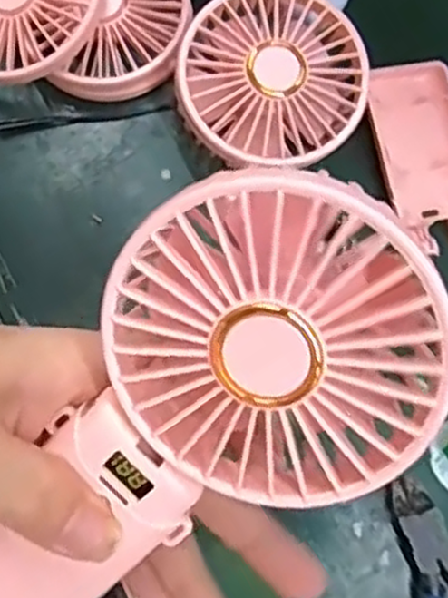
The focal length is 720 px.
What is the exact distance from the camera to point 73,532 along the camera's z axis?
21.3cm

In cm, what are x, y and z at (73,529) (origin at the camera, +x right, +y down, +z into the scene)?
(-4.3, 6.4, 21.3)

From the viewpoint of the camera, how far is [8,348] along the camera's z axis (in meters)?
0.226

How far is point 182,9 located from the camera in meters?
0.350

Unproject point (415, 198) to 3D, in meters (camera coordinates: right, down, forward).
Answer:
(0.094, -0.052, 0.371)

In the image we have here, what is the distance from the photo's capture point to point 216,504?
0.782 ft

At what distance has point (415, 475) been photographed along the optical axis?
1.183ft

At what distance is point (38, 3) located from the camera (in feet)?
1.072

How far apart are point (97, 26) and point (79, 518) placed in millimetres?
228

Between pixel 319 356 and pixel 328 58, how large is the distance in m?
0.196

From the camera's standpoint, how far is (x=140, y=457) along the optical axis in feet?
0.717

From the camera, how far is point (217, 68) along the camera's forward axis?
0.322m

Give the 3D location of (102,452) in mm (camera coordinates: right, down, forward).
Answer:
(-36, 44, 218)

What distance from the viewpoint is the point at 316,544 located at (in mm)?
356
